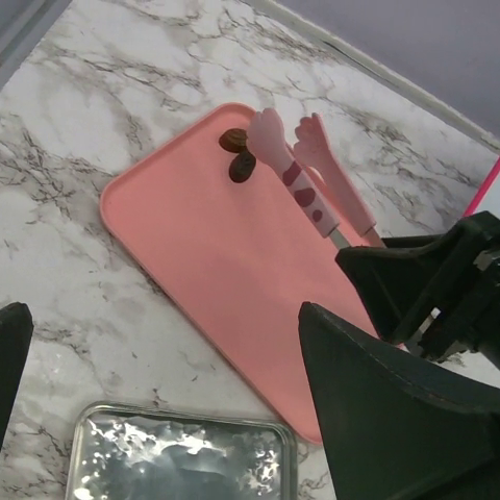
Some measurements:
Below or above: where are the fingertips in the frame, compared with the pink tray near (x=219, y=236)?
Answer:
below
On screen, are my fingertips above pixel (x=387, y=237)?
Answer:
no
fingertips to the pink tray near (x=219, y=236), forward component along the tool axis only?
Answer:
approx. 21.2 cm
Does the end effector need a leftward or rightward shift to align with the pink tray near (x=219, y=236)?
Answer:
right
